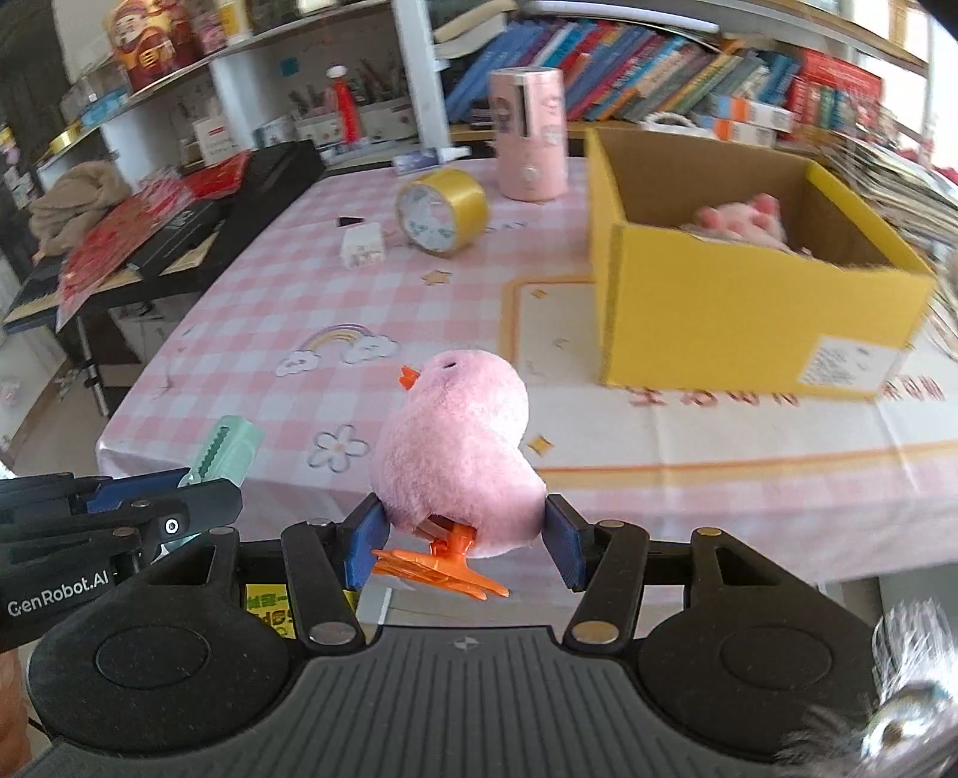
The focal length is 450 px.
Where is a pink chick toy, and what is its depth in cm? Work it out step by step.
Pixel: (458, 455)
Endpoints: (372, 482), (533, 469)
Size in the image = sqrt((533 - 372)^2 + (482 - 469)^2) = 162 px
Actual size: about 4.8 cm
Distance from the camera = focal length * actual size / size in the image = 450 * 4.8 / 162 = 13.3 cm
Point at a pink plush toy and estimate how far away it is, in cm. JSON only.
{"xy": [743, 222], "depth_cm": 30.2}
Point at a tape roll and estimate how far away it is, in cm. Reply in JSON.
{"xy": [443, 213], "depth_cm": 38.8}
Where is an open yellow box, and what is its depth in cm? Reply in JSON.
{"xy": [737, 324], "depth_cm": 22.8}
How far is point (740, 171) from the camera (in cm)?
32.9
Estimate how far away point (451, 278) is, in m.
0.404
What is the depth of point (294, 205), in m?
0.630
